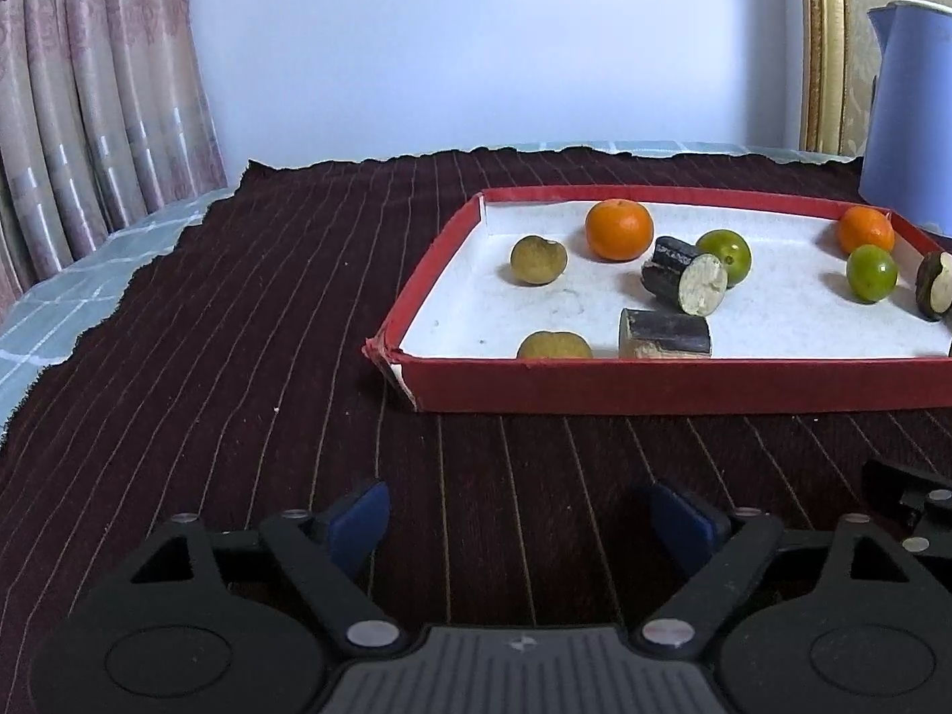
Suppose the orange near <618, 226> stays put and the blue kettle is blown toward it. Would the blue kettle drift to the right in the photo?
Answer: no
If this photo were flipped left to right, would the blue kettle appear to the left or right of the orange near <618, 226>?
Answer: left
